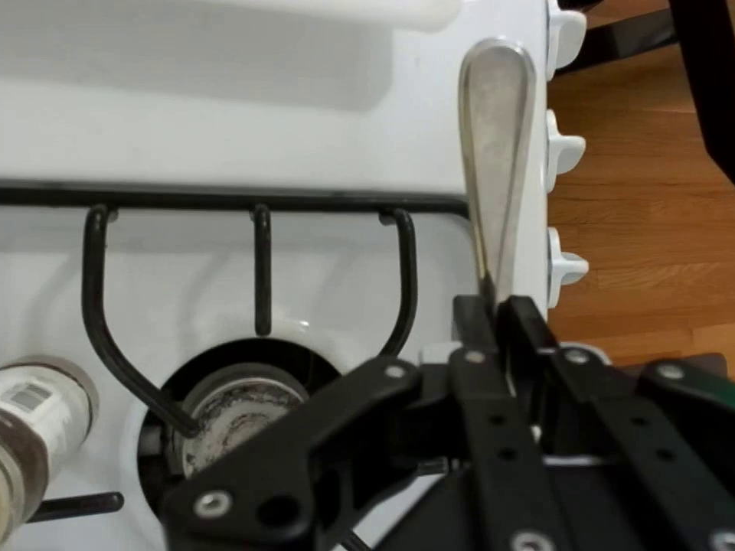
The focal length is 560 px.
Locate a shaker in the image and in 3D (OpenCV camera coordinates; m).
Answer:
(40, 409), at (-0.104, 0.043, 0.184)

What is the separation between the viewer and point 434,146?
0.873 feet

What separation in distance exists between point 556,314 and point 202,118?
4.195 feet

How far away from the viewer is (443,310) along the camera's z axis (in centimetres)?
27.8

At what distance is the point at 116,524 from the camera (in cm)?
25.2

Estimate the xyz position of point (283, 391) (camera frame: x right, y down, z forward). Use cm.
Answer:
(-3.8, 5.3, 25.7)

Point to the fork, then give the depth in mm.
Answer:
[498, 138], 156 mm

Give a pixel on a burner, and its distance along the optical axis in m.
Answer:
(246,414), 0.252 m

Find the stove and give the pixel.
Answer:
(146, 138)

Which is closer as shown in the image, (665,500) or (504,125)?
(665,500)

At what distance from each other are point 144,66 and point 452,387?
0.19m

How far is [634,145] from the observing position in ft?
4.72

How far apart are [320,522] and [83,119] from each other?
0.644 feet

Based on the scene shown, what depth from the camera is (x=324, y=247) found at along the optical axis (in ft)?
0.89

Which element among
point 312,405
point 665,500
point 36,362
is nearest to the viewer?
point 665,500

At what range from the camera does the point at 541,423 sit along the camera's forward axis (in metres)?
0.13

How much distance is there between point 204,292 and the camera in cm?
25.8

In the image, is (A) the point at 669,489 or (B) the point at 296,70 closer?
(A) the point at 669,489

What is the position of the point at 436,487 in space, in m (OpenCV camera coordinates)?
(0.011, 0.035, 0.092)

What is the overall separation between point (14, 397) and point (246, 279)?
0.10 m

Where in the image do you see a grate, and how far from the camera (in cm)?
(200,200), 23.8 cm

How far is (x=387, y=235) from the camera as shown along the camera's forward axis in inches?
10.98
